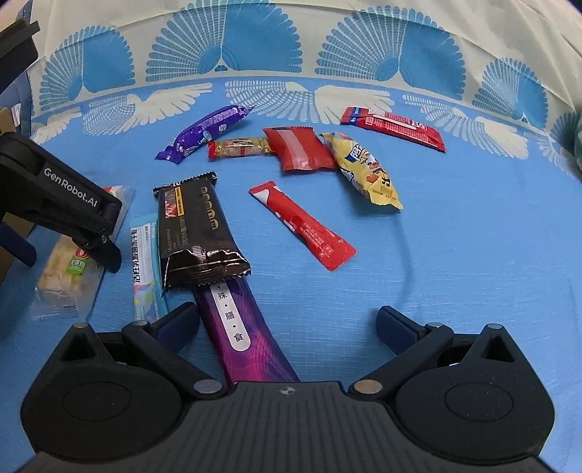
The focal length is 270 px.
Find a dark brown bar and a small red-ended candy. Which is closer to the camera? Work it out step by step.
Dark brown bar: at (196, 229), depth ~ 16.0 cm
Small red-ended candy: at (238, 148), depth ~ 25.3 cm
Compare the depths: 16.0 < 25.3
Closer to the camera: dark brown bar
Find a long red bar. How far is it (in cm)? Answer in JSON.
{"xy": [393, 127], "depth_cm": 30.1}
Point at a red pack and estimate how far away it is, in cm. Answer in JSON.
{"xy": [300, 149], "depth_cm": 24.3}
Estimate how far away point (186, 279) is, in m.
0.141
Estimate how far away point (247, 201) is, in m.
0.210
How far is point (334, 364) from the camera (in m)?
0.127
